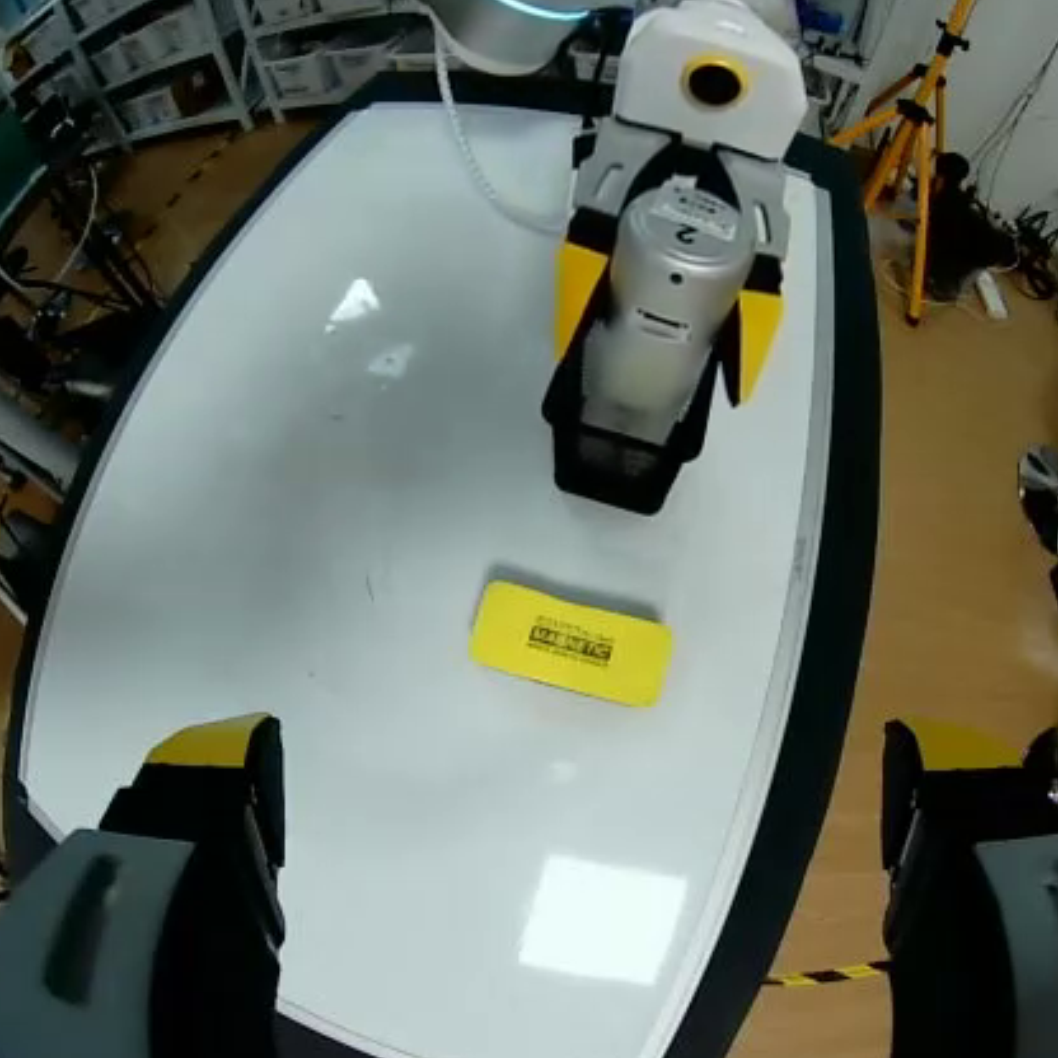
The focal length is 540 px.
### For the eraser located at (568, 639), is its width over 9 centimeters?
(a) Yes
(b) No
(b)

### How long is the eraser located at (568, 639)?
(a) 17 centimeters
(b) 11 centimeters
(b)

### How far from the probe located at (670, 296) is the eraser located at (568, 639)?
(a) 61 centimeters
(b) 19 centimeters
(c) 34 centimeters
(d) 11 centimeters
(b)

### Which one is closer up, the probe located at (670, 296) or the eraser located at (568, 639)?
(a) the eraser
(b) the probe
(b)

